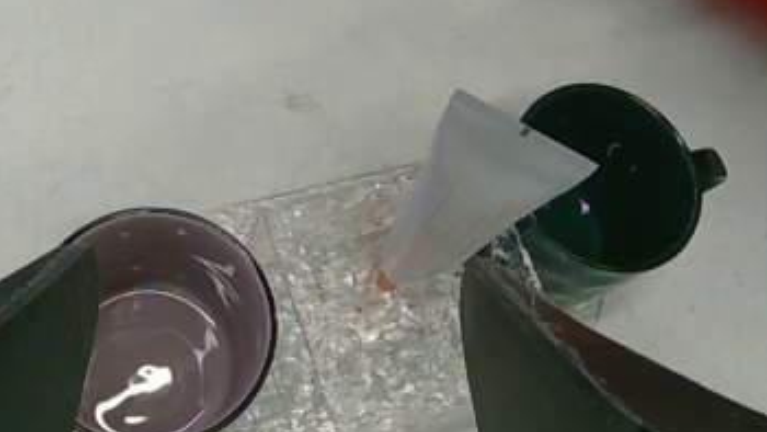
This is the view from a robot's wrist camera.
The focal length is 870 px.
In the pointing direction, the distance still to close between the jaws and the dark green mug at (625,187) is 18.0 cm.
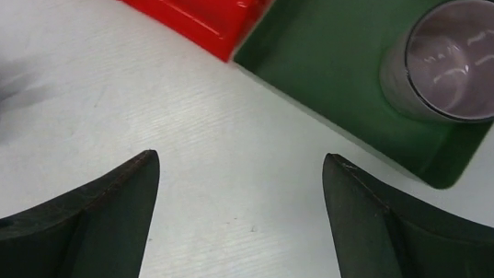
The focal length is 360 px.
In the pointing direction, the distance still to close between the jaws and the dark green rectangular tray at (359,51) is 18.3 cm.
